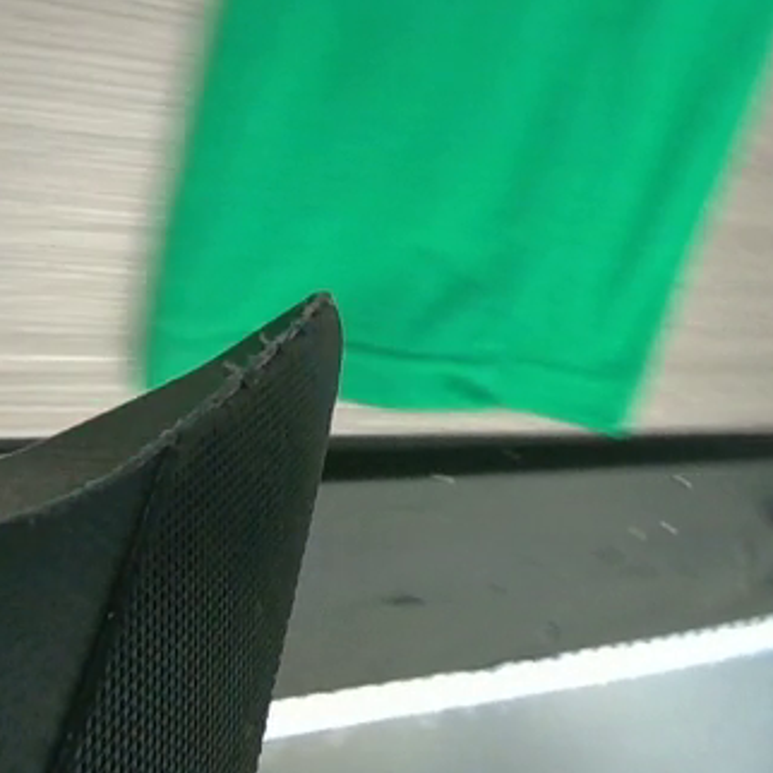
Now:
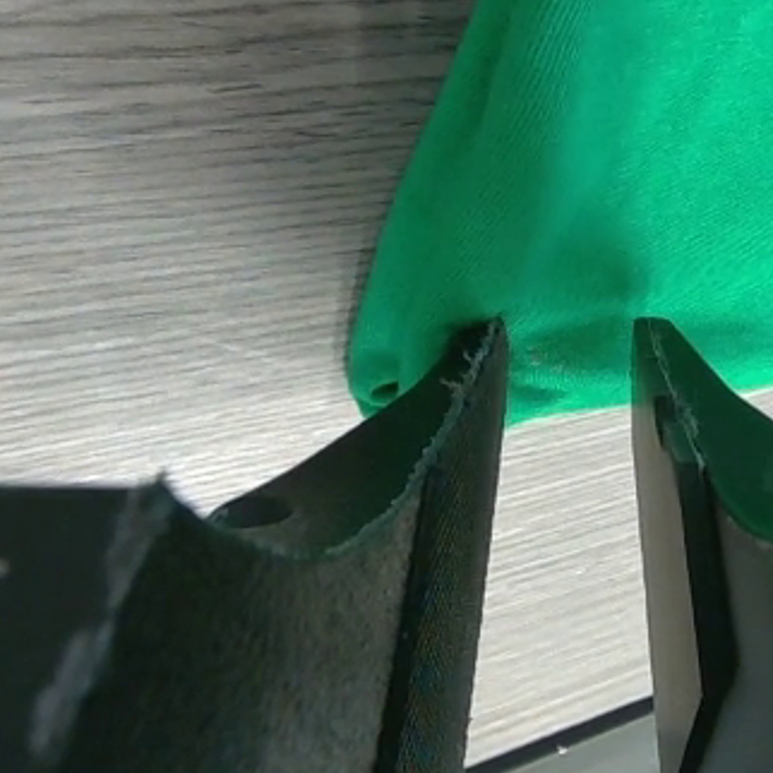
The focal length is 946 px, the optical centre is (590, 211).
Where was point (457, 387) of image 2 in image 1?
on the gripper
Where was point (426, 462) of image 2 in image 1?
on the gripper
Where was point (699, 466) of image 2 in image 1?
on the gripper
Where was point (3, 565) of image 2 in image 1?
on the gripper
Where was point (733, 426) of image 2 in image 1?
on the gripper
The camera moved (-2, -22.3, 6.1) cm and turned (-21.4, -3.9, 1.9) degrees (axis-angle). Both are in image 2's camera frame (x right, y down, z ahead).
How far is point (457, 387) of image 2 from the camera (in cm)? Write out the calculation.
In image 1: it moves with the camera, so can't triangulate
Estimated depth ~ 10.6 cm
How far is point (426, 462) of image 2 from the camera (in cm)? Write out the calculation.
In image 1: it moves with the camera, so can't triangulate
Estimated depth ~ 8.4 cm
